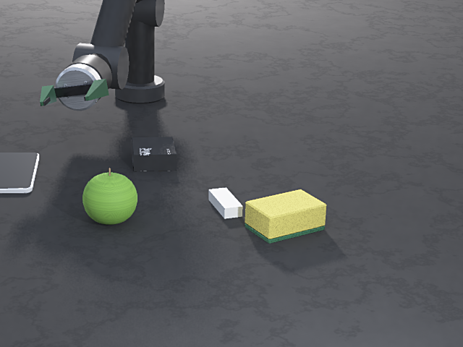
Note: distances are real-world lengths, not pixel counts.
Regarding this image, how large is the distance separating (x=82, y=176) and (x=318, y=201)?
39.8 cm

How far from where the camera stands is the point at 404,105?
1950 millimetres

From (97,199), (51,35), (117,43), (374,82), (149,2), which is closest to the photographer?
(97,199)

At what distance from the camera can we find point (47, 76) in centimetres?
205.3

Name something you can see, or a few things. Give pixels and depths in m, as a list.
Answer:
- block (225,203): 1.426 m

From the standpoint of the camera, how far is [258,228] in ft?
4.46

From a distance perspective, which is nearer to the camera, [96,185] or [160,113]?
[96,185]

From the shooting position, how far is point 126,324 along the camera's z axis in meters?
1.13

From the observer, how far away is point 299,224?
1362 millimetres

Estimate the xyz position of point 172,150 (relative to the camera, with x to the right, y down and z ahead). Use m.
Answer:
(-0.096, -0.038, 1.589)

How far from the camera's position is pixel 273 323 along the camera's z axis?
114.6cm

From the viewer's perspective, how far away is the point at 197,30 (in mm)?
2480

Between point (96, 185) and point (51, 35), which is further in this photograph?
point (51, 35)

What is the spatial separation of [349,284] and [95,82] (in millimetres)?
545

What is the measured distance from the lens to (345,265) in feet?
4.23

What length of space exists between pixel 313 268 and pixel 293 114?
2.104 feet

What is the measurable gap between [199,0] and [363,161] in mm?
1307

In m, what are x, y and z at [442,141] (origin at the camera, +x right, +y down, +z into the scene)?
(0.381, -0.058, 1.761)
